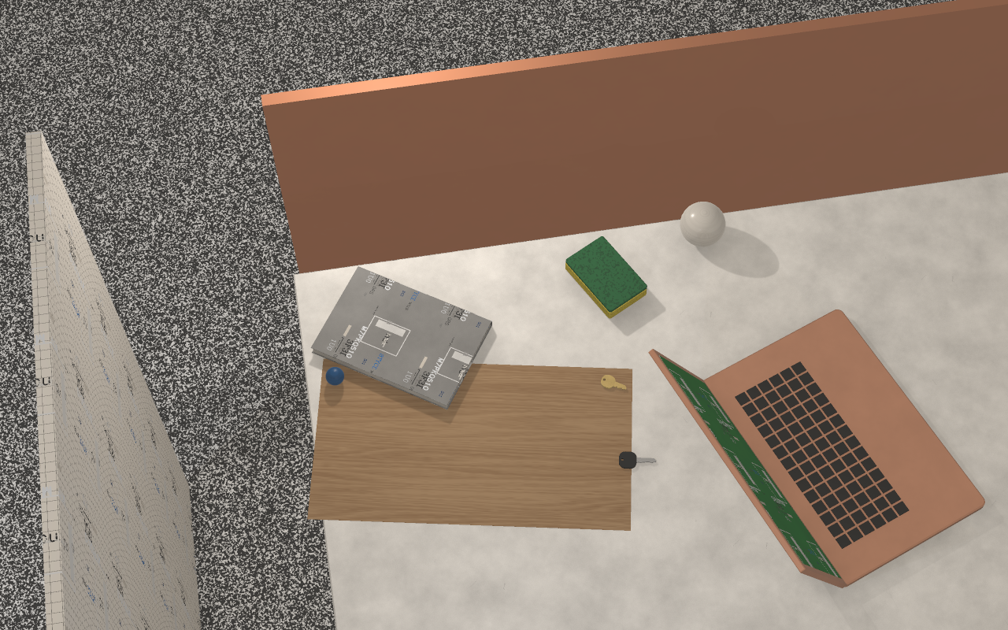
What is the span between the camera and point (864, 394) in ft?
8.468

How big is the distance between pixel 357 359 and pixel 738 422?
545 mm

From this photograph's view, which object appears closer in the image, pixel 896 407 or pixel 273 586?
pixel 896 407

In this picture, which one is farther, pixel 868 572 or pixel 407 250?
pixel 407 250

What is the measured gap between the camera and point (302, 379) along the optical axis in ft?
11.217

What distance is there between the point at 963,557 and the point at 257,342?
148.7 cm

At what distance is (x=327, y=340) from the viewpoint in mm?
2627

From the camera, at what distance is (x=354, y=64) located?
3.759 m

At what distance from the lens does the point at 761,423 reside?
2.561 m

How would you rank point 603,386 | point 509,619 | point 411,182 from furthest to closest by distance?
point 411,182, point 603,386, point 509,619

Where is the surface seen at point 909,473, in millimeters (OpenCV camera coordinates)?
(559, 219, 2524)

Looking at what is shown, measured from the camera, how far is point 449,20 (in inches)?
149.97

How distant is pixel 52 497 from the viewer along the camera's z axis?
2.074 meters

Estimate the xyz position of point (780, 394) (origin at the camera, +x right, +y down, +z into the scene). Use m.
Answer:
(0.390, 0.113, 2.581)

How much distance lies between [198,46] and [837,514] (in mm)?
1878

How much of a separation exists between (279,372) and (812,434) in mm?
1219

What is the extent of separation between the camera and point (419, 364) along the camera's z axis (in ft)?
8.554
